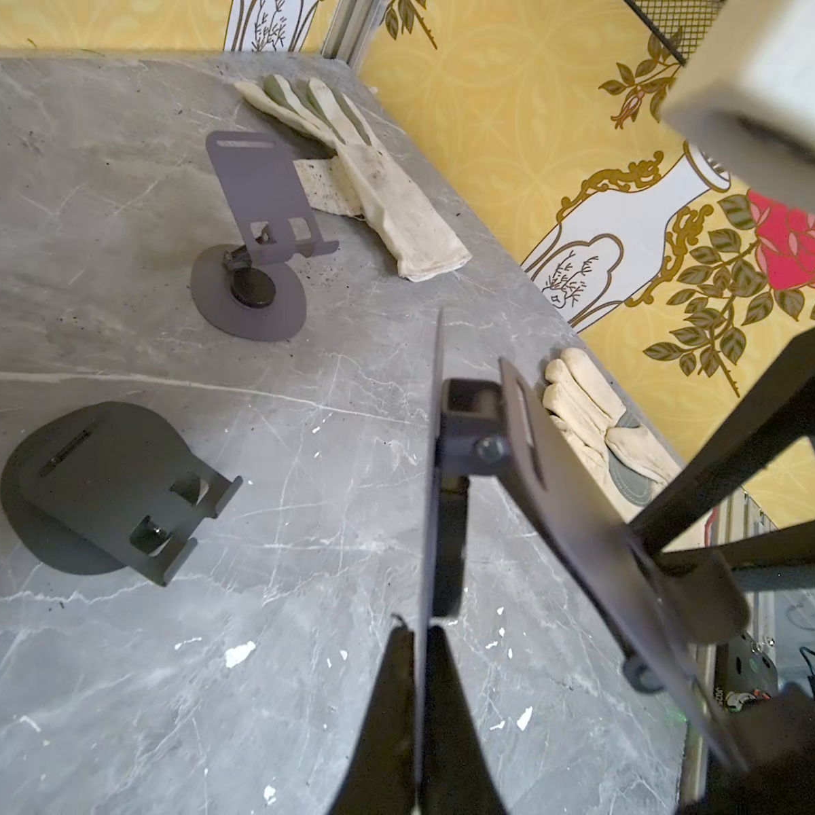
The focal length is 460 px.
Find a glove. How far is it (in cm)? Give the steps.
Pixel: (424, 244)
Edge pixels: (276, 74), (448, 271)
Span in pixels = sqrt((448 - 276)^2 + (271 - 74)^2) = 262 px
True span: about 25.8 cm
Depth = focal length * true span / span in pixels = 460 * 25.8 / 262 = 45.3 cm
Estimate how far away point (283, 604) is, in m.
0.26
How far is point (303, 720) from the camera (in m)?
0.23
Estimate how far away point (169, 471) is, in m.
0.24
